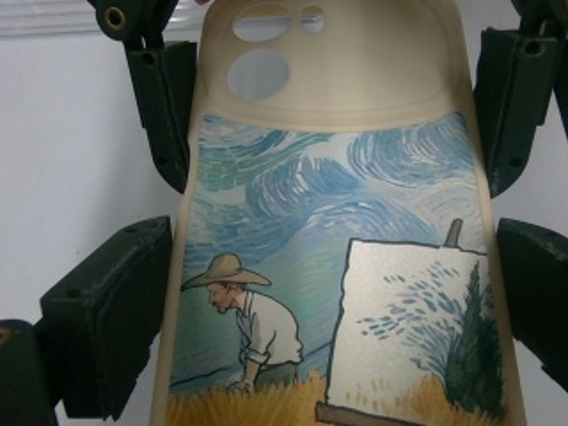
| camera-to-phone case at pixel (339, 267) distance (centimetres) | 8.3 |
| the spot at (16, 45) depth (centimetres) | 25.9 |
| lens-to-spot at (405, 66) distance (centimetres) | 10.0 |
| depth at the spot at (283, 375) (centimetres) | 7.6 |
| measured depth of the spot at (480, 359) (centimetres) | 7.6 |
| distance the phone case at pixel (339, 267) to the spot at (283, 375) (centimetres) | 2.5 |
